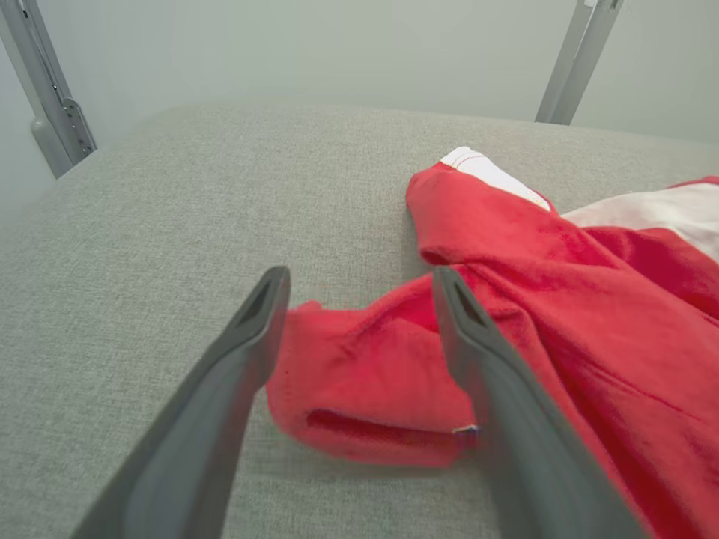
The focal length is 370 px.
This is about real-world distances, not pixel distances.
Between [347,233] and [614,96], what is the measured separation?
733 mm

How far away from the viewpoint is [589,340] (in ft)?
0.40

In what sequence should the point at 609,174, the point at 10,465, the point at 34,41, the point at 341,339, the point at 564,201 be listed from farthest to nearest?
the point at 34,41 → the point at 609,174 → the point at 564,201 → the point at 10,465 → the point at 341,339

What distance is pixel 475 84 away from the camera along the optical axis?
2.240 ft

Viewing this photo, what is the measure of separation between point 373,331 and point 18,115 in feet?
2.58

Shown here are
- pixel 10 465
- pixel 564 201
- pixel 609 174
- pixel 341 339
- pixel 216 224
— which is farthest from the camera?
pixel 609 174

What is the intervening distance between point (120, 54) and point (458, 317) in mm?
857

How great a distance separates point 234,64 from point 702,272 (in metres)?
0.75

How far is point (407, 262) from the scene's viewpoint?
0.23 meters

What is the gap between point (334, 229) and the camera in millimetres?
243

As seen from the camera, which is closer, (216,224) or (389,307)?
(389,307)

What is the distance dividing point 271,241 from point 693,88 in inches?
34.38

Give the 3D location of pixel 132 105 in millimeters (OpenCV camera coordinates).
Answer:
(-473, -343, 719)

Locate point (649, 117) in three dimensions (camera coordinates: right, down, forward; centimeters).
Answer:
(57.0, -29.8, 71.2)

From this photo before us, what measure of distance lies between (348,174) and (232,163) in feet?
0.33

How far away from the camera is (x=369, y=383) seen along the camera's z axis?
0.11 meters

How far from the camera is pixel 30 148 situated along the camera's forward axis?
0.59m

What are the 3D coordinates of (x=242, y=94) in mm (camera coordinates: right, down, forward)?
(-232, -348, 702)

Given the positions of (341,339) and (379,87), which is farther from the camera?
(379,87)

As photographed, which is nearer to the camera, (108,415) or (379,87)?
(108,415)

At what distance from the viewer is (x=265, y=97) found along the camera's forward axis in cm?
70.2

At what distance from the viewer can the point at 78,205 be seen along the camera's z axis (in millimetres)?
262

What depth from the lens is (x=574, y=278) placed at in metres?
0.13
